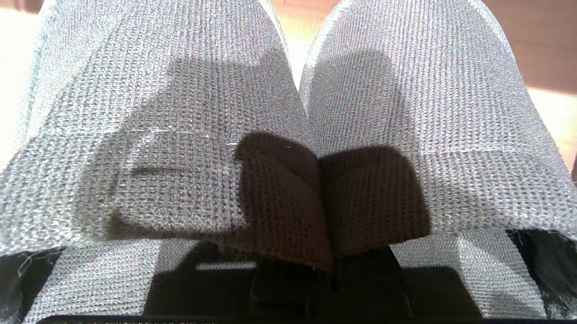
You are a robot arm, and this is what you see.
Along the camera's viewing axis, the point at 551,109 is 51 centimeters out.
The scene depth at the point at 562,33 is 49 centimeters.
The picture puts the point at 549,64 at a depth of 50 centimeters.
From the lens, the point at 555,93 is about 51 centimeters away.
